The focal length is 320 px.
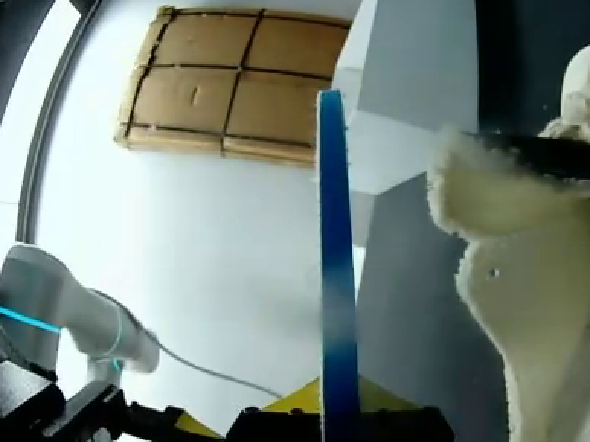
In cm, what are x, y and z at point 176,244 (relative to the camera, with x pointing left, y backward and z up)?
(57.0, -146.8, -9.8)

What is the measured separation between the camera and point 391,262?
521 millimetres

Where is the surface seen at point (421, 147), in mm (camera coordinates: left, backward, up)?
(-148, -360, 92)

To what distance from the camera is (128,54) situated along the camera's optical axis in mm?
1522

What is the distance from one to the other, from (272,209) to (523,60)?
1.300 m

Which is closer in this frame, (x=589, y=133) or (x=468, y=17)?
(x=589, y=133)

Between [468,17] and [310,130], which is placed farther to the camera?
[310,130]

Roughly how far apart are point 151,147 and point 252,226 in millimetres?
646

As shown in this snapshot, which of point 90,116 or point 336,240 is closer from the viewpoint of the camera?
point 336,240

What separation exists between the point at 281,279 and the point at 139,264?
714 mm

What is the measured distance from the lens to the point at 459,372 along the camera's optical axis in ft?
0.848

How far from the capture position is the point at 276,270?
1.475m

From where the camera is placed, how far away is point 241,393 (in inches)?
56.92

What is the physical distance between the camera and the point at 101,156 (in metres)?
1.485

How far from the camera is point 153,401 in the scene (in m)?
1.419

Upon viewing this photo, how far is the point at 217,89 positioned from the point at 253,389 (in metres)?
1.455

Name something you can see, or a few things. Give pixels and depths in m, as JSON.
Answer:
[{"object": "insole", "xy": [334, 345], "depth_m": 0.074}]

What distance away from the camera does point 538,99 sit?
20.9 cm
